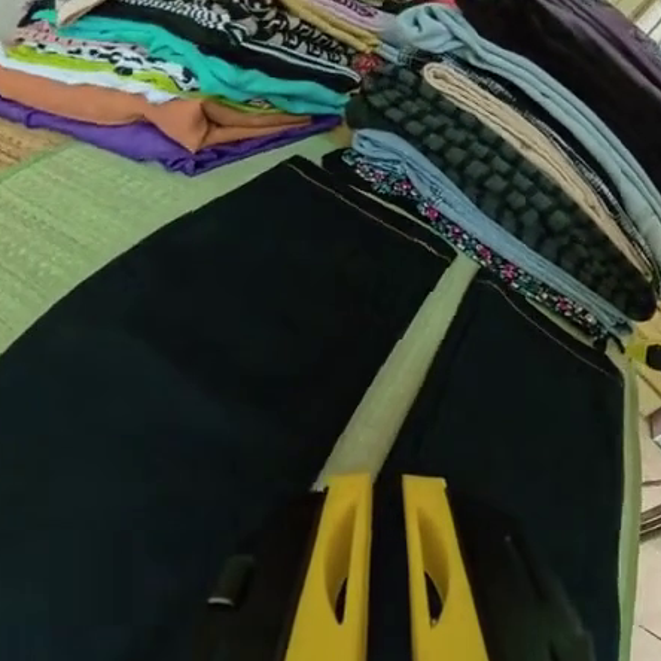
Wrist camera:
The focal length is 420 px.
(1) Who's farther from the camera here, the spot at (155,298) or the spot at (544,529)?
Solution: the spot at (155,298)
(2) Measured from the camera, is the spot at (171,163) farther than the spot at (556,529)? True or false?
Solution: true
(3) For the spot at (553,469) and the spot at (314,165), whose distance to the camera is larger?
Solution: the spot at (314,165)
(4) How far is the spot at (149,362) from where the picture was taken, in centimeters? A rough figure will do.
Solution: about 32 cm
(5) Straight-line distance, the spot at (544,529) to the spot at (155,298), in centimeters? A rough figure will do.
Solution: about 40 cm
